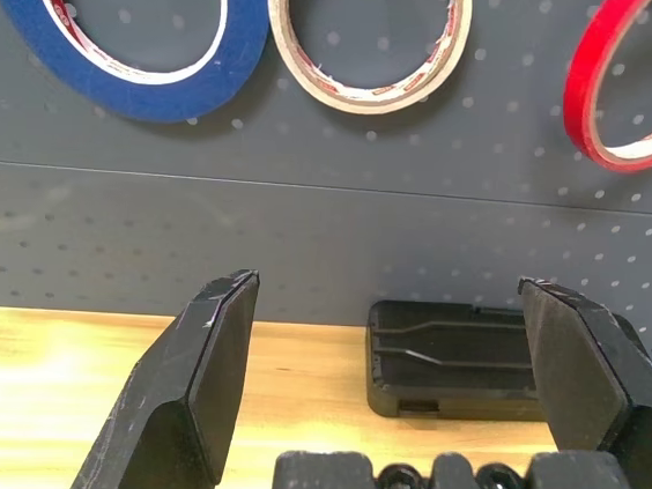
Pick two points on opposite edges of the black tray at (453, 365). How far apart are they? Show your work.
Physical size ≈ 8.5 cm
Endpoints: (452, 417), (455, 303)
Size in pixels = √((455 − 452)² + (417 − 303)²) = 114 px
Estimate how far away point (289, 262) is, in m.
0.32
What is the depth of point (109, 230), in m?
0.30
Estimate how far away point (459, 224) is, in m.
0.30
